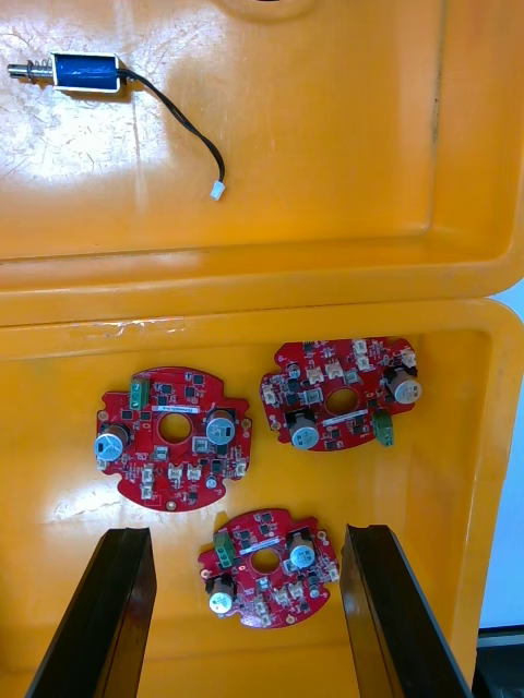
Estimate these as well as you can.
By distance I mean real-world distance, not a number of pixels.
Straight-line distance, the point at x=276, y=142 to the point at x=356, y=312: 101 millimetres.
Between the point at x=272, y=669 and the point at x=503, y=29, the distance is 407 millimetres.
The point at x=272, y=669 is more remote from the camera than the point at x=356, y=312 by 137 millimetres.
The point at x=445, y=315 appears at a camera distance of 181 millimetres.
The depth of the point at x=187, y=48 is 202 millimetres.
